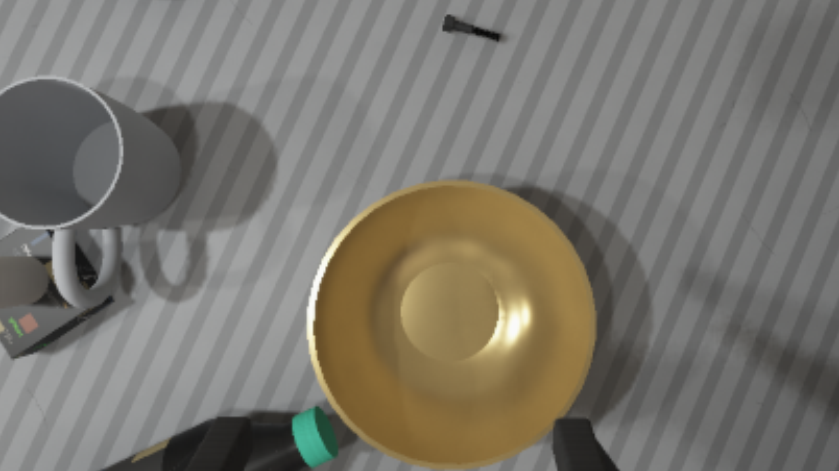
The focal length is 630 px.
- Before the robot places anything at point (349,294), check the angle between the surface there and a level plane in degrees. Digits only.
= 54
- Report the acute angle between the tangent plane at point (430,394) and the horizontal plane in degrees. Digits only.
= 41
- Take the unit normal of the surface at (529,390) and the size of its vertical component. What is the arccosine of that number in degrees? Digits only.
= 57
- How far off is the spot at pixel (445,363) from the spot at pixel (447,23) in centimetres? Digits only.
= 20.8
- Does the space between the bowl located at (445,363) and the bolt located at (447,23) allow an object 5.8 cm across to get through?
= yes
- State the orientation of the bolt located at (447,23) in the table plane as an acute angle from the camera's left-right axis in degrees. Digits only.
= 16
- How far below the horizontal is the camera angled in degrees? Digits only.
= 88
